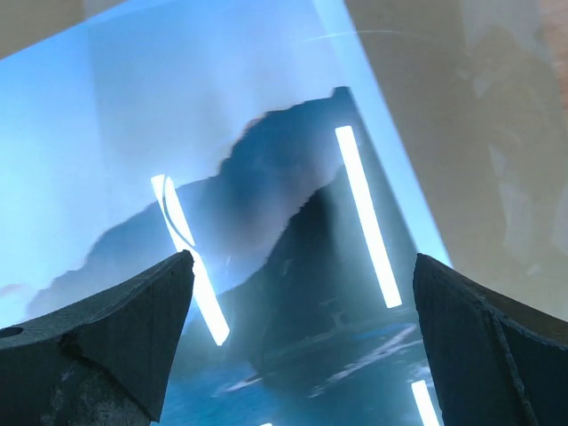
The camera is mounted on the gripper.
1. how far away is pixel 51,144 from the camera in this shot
The depth is 8.7 inches.
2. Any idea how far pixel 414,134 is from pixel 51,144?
Best guess: 8.2 inches.
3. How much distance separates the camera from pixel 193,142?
Approximately 8.8 inches.
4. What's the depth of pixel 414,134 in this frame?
Somewhere near 8.8 inches.
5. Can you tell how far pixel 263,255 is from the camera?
It's 9.2 inches away.
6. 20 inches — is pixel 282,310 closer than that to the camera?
Yes.
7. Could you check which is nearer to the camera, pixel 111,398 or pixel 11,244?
Should be pixel 111,398.
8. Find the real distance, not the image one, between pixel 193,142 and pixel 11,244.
4.8 inches or so.
